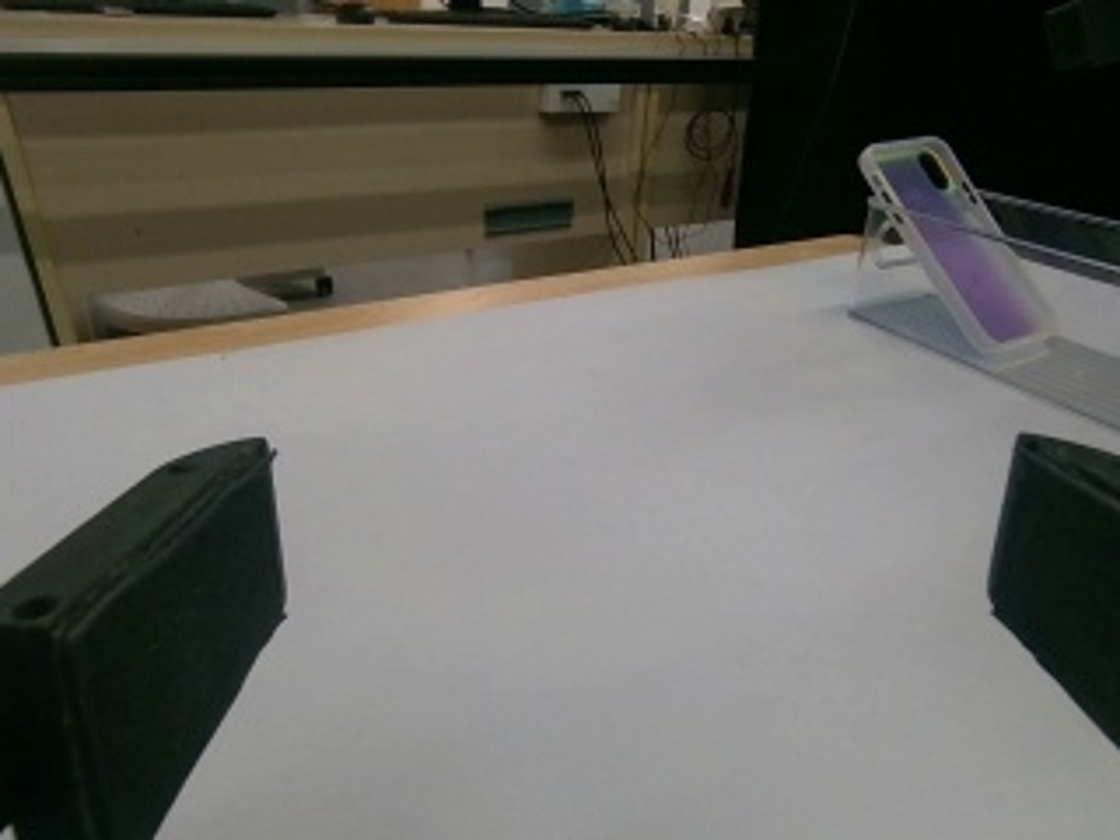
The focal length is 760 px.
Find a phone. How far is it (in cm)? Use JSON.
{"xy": [936, 211], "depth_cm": 44.6}
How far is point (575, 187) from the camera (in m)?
1.622
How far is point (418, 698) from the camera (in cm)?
20.5
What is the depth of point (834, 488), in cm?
30.4
